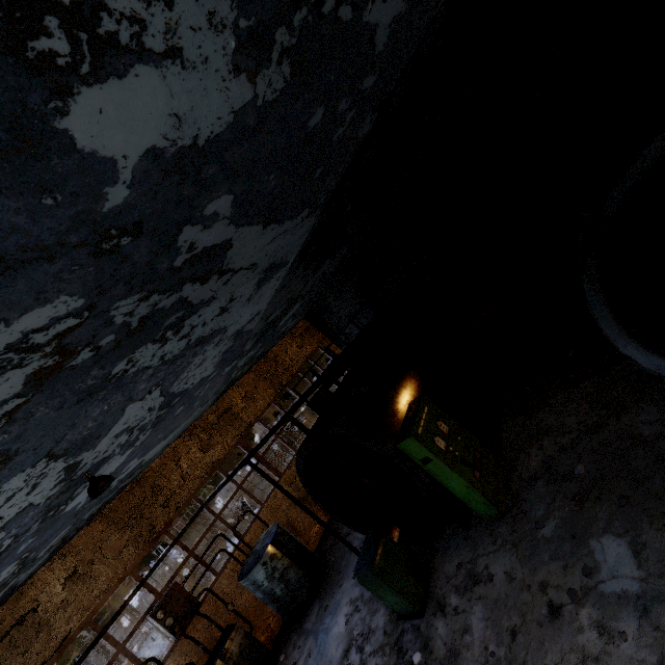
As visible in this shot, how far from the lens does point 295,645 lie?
9.48 m

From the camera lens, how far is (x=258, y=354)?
15430 millimetres

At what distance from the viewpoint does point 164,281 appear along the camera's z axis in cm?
414

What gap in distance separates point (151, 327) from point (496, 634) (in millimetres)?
6931

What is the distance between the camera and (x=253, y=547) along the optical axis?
1202 cm

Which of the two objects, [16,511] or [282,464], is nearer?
[16,511]

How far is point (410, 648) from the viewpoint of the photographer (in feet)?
20.4

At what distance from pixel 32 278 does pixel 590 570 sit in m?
7.25

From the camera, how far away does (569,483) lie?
19.1 feet

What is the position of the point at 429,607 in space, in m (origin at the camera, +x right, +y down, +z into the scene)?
(1.90, 5.38, 6.50)

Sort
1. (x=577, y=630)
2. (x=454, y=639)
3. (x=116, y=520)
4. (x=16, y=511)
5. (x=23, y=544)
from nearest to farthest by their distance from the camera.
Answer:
(x=577, y=630), (x=16, y=511), (x=454, y=639), (x=23, y=544), (x=116, y=520)

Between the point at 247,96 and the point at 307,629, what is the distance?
41.2 ft

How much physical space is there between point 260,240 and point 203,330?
2211mm

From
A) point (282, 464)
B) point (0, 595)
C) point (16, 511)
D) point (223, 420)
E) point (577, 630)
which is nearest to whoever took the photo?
point (577, 630)

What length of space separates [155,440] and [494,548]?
9.09 m

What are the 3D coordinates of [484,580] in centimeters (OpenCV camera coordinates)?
(271, 440, 591)

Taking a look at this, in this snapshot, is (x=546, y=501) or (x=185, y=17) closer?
(x=185, y=17)

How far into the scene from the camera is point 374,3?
12.4ft

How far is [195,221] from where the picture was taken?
12.5ft

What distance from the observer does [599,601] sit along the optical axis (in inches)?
170

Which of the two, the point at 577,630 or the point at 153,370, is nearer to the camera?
the point at 577,630

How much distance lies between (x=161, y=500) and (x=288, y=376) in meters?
7.93

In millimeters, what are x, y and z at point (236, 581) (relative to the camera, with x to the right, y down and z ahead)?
(-3223, 8344, 11148)
